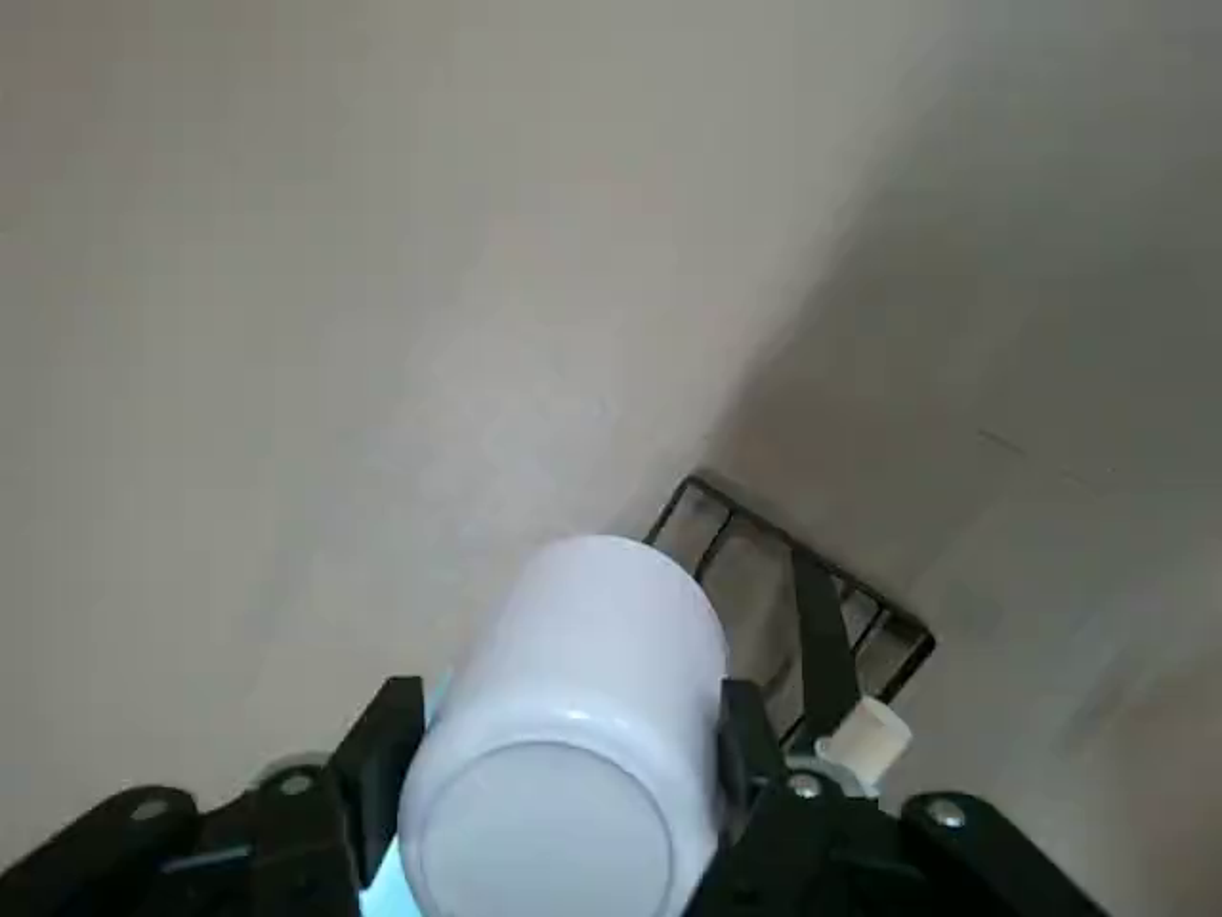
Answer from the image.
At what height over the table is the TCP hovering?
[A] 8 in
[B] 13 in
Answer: [A]
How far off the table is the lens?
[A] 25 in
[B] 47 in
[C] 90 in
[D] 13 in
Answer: [D]
